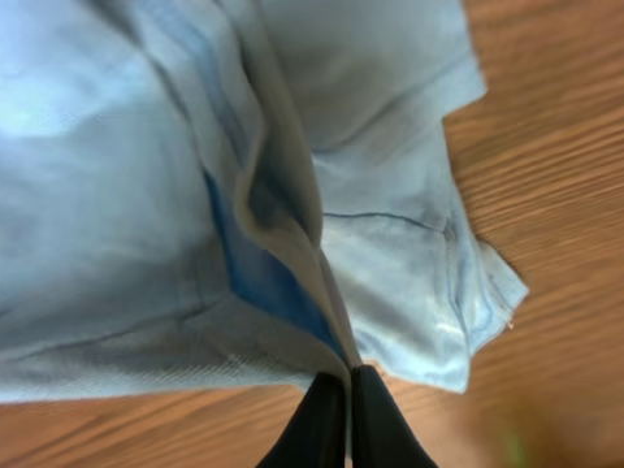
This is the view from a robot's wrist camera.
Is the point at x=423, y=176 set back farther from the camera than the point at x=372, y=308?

no

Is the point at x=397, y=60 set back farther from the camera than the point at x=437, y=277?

no

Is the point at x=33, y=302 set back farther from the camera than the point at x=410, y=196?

yes

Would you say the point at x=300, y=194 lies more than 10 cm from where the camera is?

yes

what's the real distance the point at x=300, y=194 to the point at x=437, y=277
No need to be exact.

I get 7 cm.

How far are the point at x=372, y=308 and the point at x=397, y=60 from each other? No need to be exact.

I get 11 cm.

